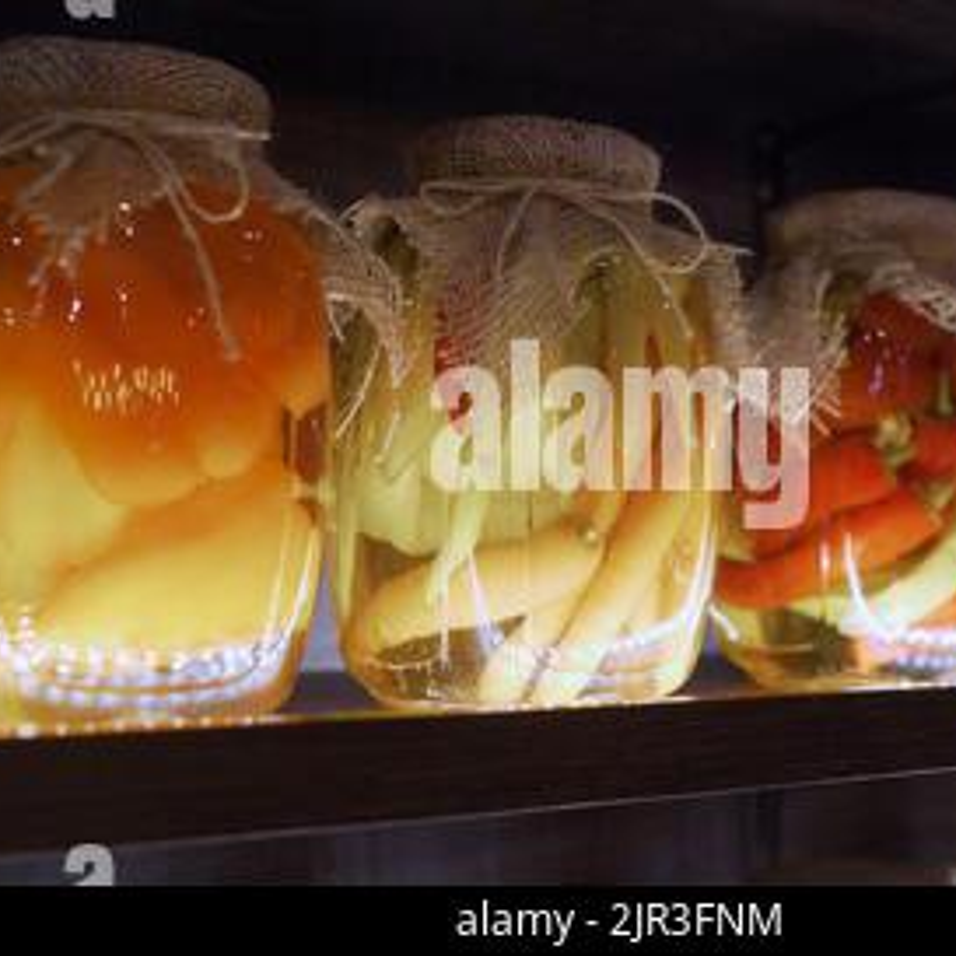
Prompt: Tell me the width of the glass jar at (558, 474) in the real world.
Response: It measures about 15.3 centimeters.

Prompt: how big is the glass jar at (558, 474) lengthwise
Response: Roughly 23.9 centimeters at its longest.

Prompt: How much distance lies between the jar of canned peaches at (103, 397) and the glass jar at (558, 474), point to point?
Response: The distance is about 19.8 centimeters.

